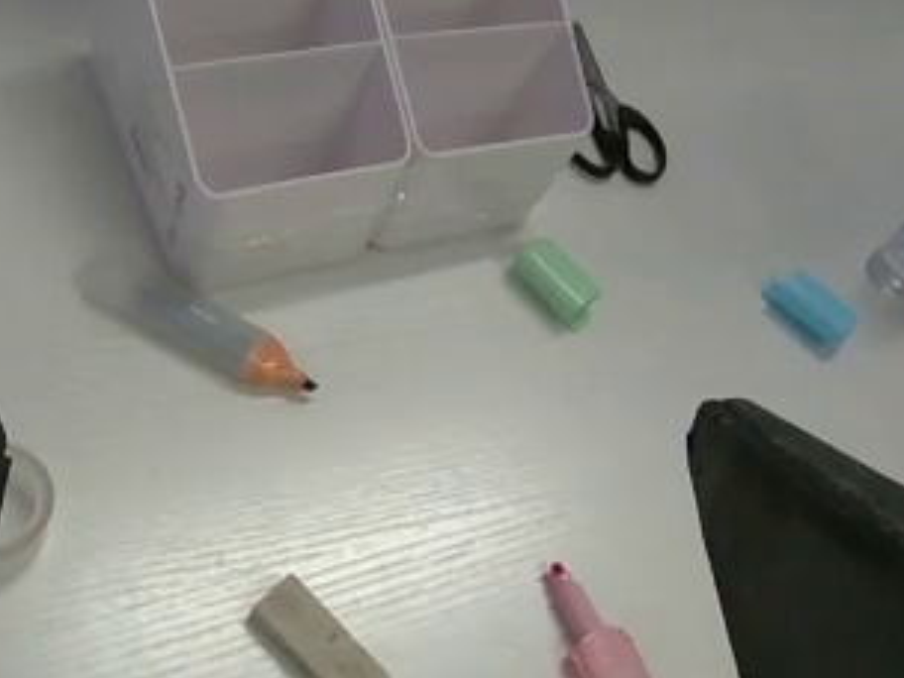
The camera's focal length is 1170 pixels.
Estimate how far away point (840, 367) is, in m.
0.58
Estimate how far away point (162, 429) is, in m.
0.46
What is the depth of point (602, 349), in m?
0.54
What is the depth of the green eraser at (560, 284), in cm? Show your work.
Physical size ≈ 4.4 cm
Opposite edges: (523, 246), (590, 314)
Apparent size = √((590 − 523)² + (314 − 246)²) = 95 px
Depth = focal length × physical size ÷ apparent size = 1170 × 4.4 ÷ 95 = 54.2 cm
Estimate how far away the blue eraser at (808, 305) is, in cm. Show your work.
Physical size ≈ 4.3 cm
Opposite edges: (778, 277), (843, 337)
Apparent size = √((843 − 778)² + (337 − 277)²) = 88 px
Depth = focal length × physical size ÷ apparent size = 1170 × 4.3 ÷ 88 = 57.2 cm
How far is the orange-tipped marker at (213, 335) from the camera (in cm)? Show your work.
Physical size ≈ 10.7 cm
Opposite edges: (91, 266), (314, 392)
Apparent size = √((314 − 91)² + (392 − 266)²) = 256 px
Depth = focal length × physical size ÷ apparent size = 1170 × 10.7 ÷ 256 = 48.9 cm
